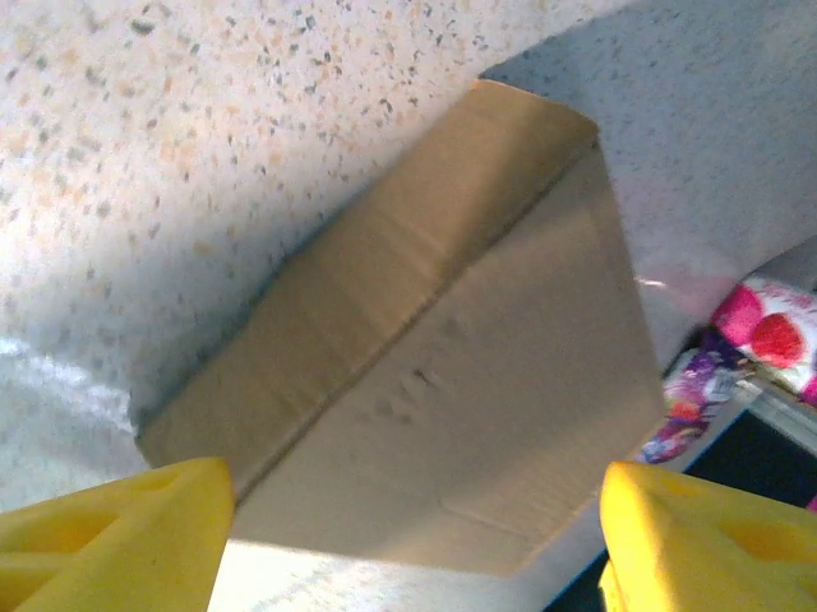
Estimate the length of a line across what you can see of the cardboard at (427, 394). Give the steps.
Real span: about 15.6 cm
Opposite edges: (289, 546), (611, 192)
Span in the image = sqrt((611 - 289)^2 + (546 - 192)^2) = 479 px
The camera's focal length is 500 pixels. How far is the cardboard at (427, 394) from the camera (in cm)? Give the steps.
Distance from the camera = focal length * real span / span in the image = 500 * 15.6 / 479 = 16.3 cm
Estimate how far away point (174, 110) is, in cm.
12.6
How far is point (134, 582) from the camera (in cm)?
6.4
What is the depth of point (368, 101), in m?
0.15
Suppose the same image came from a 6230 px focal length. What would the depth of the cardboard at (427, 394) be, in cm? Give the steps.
Distance from the camera = focal length * real span / span in the image = 6230 * 15.6 / 479 = 202.9 cm
